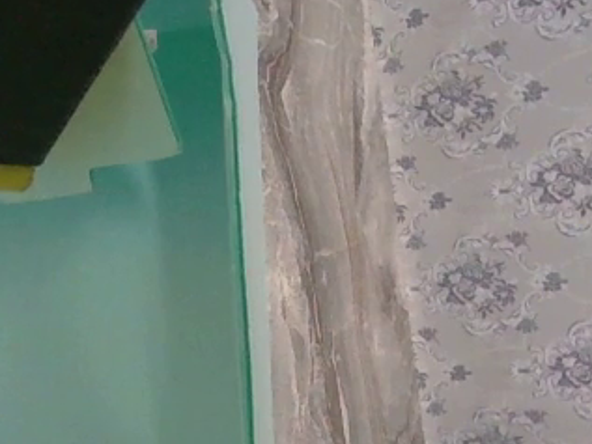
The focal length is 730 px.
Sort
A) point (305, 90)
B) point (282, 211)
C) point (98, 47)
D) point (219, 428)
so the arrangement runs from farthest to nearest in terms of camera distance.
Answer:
point (305, 90) → point (282, 211) → point (219, 428) → point (98, 47)

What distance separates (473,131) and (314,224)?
160 mm

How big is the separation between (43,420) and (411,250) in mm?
374

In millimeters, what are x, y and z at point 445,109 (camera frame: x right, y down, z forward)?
(93, -70, 473)

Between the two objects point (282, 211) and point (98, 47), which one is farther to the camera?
point (282, 211)

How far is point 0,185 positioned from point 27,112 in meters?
0.012

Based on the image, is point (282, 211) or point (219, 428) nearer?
point (219, 428)

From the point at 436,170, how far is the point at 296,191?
16.5cm

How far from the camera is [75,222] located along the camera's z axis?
146 mm

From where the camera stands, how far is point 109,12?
6.5cm

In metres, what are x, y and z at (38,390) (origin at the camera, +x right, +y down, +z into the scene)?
(-0.053, 0.034, 0.143)

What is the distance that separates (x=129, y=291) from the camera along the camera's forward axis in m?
0.143

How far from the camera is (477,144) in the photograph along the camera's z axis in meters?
0.466

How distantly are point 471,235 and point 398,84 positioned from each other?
4.25 inches

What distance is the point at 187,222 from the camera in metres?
0.142

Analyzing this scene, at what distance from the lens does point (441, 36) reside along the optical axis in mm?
468

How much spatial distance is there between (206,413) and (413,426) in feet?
1.095

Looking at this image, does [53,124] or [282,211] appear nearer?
[53,124]

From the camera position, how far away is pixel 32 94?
71mm

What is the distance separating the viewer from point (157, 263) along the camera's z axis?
5.61 inches

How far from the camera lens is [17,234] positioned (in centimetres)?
14.7

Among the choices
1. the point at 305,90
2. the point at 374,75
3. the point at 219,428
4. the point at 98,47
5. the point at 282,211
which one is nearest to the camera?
the point at 98,47

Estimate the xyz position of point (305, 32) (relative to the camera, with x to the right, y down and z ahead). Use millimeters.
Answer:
(4, -92, 368)
